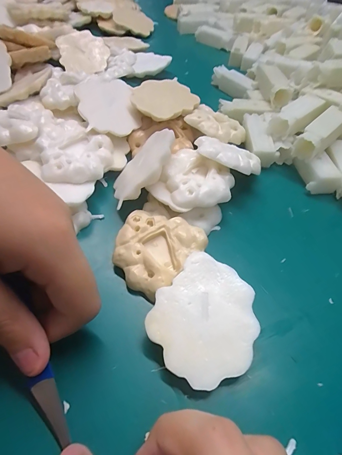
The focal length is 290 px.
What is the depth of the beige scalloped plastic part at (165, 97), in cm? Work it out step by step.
Endpoints: (131, 102), (200, 98)
Actual size ≈ 6.2 cm
Apparent size = √((200 - 131)² + (102 - 98)²) = 69 px
Distance = focal length · actual size / apparent size = 290 · 6.2 / 69 = 26.1 cm
